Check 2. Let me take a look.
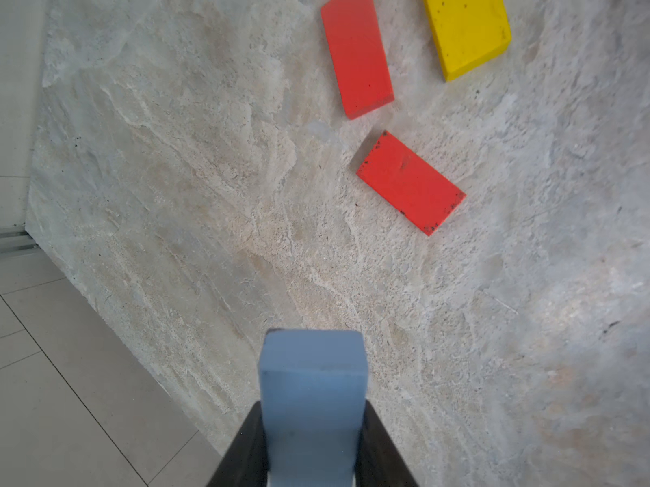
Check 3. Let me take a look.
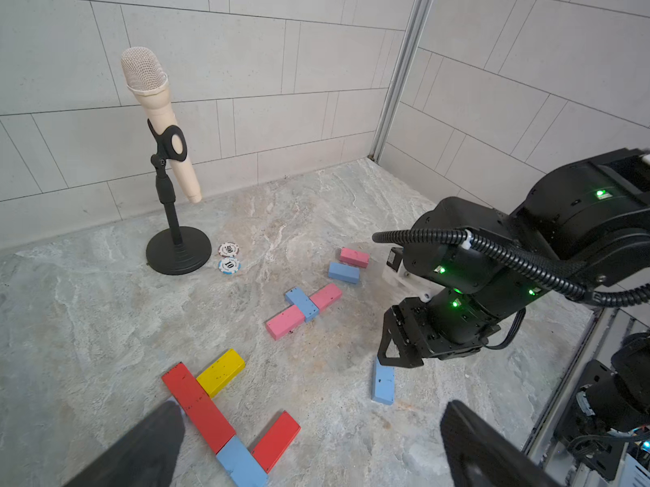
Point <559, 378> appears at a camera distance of 48 centimetres.
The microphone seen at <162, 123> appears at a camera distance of 38 centimetres.
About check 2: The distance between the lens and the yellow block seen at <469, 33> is 14 centimetres.
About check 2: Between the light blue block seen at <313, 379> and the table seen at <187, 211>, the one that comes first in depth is the light blue block.
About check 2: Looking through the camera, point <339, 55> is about 17 centimetres away.
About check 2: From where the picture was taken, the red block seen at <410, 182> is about 17 centimetres away.
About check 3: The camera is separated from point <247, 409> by 35 centimetres.
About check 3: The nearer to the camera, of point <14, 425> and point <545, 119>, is point <14, 425>.
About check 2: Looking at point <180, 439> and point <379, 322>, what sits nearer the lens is point <379, 322>.
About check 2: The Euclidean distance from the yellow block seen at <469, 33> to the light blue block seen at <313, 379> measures 17 centimetres.
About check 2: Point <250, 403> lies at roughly 27 centimetres from the camera.
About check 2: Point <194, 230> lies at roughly 25 centimetres from the camera.
